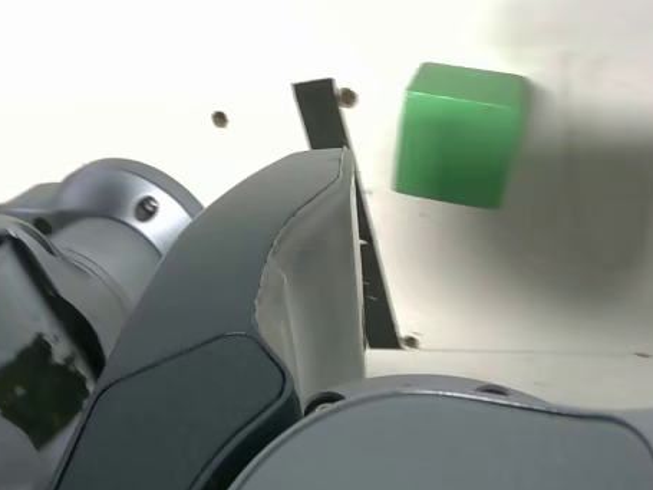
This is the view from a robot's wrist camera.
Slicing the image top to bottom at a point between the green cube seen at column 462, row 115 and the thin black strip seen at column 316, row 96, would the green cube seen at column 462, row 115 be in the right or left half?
right
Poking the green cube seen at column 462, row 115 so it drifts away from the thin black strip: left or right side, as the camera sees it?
left
